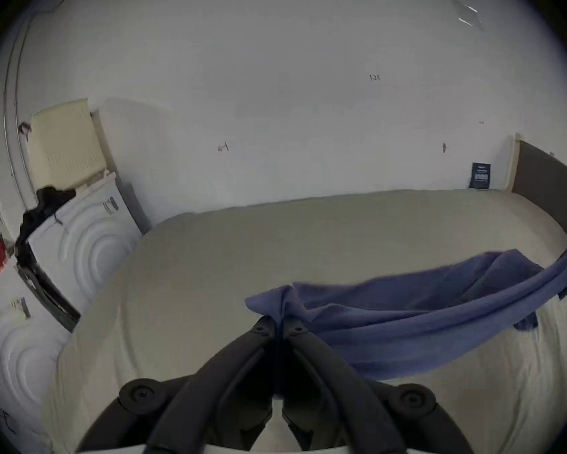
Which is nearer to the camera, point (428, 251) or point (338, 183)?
point (428, 251)

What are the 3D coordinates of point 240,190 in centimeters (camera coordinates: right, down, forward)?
(-19.1, -16.6, 84.2)

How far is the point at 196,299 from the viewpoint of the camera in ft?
1.307

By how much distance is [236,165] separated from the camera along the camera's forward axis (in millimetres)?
780

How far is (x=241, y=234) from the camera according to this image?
623mm

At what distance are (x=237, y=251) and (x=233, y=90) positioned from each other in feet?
2.001

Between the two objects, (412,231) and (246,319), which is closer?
(246,319)

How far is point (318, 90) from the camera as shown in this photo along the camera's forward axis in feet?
1.942

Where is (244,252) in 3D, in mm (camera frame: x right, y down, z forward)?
(-108, 72, 529)

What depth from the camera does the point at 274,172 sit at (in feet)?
2.577

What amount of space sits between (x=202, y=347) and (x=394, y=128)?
925mm

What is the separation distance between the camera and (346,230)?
53.9 cm

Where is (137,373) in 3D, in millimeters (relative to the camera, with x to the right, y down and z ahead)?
(-296, 291, 230)

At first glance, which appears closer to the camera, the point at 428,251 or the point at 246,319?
the point at 246,319

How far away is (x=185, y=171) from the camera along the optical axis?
2.648 ft

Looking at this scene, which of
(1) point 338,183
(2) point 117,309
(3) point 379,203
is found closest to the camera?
(2) point 117,309

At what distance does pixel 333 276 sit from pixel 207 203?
726 mm

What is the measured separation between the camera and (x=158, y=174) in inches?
32.20

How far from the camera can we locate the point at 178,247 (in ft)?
2.013

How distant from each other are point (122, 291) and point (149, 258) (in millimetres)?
163

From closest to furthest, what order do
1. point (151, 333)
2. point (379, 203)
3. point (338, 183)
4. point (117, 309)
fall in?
point (151, 333)
point (117, 309)
point (379, 203)
point (338, 183)

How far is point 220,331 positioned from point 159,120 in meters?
0.896

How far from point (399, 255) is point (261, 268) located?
340mm
